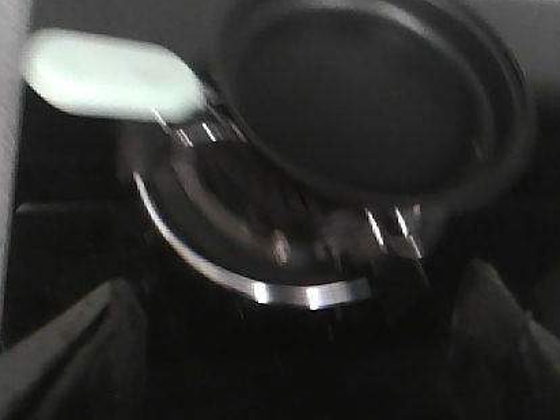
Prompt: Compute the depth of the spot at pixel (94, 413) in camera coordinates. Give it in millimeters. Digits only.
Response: 97

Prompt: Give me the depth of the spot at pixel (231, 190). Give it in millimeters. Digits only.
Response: 348

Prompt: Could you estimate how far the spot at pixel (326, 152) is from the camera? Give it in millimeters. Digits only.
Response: 319

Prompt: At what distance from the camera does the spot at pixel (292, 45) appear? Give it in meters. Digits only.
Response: 0.351

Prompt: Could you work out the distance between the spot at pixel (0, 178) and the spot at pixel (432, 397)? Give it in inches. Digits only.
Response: 9.8

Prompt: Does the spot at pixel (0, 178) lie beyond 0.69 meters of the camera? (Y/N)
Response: N

